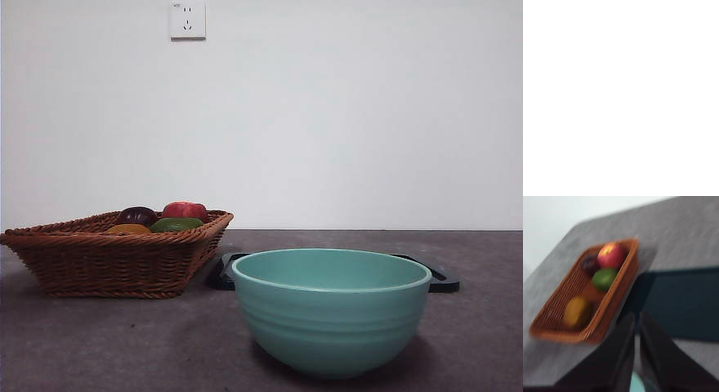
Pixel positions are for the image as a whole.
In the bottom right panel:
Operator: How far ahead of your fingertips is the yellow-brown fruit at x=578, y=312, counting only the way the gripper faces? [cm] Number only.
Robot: 33.7
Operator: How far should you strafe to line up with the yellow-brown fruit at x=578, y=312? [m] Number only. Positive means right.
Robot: -0.122
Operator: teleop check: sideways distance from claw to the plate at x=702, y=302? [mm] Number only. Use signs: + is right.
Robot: 118
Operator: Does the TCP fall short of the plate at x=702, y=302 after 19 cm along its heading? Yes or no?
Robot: yes
